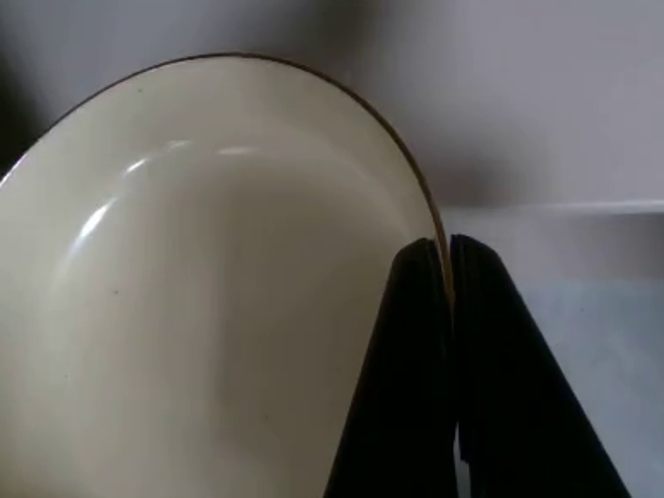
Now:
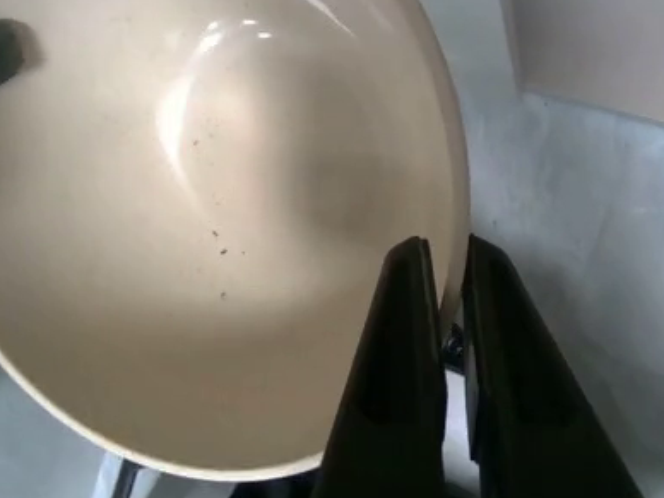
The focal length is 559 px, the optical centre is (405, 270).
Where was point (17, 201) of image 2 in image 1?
out of view
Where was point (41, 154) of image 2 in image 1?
out of view
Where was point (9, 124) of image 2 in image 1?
out of view
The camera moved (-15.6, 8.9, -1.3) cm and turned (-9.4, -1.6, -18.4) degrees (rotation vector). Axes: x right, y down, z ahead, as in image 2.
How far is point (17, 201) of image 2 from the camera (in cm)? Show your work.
In image 1: out of view, so can't triangulate
Depth by eye ≈ 18.2 cm
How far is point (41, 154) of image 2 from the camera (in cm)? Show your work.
In image 1: out of view, so can't triangulate
Depth by eye ≈ 18.4 cm
